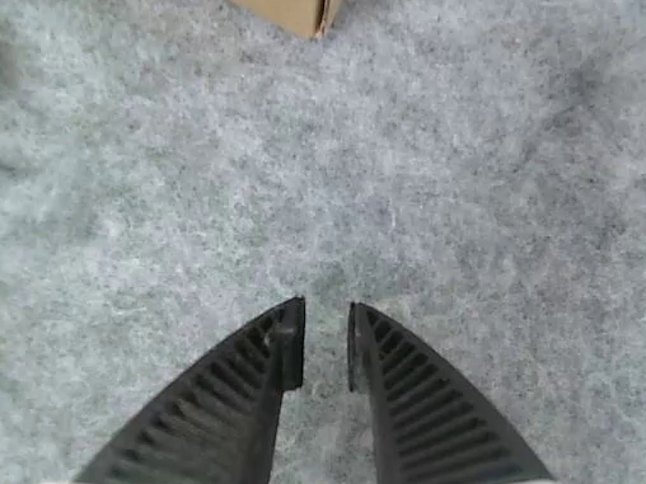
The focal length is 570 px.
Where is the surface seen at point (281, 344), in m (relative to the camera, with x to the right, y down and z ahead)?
(-0.008, 0.021, 0.117)

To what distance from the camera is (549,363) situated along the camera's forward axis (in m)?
0.150

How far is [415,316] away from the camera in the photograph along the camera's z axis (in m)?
0.152

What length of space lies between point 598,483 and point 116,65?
16.9cm

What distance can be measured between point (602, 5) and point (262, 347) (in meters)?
0.136

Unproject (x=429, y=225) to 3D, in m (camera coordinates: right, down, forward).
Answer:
(0.029, -0.004, 0.154)

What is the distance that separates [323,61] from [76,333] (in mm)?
96

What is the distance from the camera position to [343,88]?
6.19 inches

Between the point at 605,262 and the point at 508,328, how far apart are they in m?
0.033

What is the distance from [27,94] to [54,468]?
95 mm

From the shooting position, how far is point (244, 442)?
89 mm

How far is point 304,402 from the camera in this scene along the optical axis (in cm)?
15.0

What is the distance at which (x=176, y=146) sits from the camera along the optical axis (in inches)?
6.13

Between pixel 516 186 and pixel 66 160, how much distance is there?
0.394ft

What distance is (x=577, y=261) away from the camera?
15.3cm

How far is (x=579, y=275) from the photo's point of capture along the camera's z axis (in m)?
0.153

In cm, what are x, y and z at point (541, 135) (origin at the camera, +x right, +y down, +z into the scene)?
(6.1, -3.0, 15.7)

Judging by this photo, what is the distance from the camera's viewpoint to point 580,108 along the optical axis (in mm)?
158
